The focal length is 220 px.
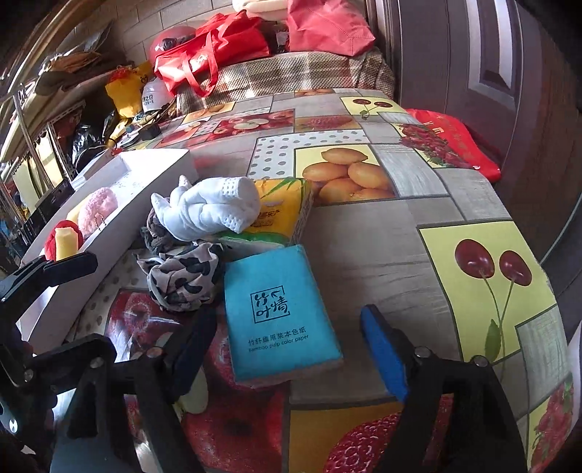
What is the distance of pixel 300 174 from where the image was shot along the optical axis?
0.237 meters

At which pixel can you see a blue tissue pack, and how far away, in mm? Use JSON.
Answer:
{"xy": [280, 313], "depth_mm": 104}

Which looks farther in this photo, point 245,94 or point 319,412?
point 245,94

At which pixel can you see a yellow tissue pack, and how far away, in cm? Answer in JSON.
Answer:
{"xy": [284, 207], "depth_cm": 15.8}

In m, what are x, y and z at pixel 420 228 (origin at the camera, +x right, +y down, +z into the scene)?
(0.109, -0.015, 0.161)

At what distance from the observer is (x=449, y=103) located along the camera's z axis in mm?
477

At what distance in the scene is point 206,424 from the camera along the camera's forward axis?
9.2 centimetres

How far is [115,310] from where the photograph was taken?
14.9cm

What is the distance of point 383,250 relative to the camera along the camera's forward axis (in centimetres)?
15.5

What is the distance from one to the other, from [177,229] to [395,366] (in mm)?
145

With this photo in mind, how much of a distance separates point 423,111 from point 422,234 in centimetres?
63.9

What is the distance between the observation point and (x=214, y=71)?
1.651 ft

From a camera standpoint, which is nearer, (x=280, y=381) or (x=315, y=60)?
(x=280, y=381)

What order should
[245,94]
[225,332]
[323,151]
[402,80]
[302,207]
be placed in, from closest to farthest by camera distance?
1. [225,332]
2. [302,207]
3. [323,151]
4. [402,80]
5. [245,94]

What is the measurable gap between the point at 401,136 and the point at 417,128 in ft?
0.192

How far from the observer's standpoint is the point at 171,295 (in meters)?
0.117

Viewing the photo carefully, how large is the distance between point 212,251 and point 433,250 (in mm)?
158

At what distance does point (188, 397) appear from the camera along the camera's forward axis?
10.4 cm

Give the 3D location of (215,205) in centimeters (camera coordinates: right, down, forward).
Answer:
(-4.3, -2.5, 12.6)
